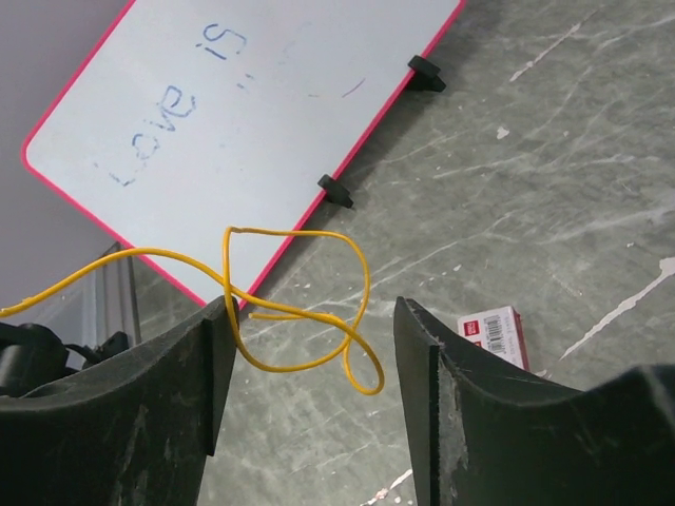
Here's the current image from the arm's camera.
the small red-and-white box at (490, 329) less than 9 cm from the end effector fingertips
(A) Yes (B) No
B
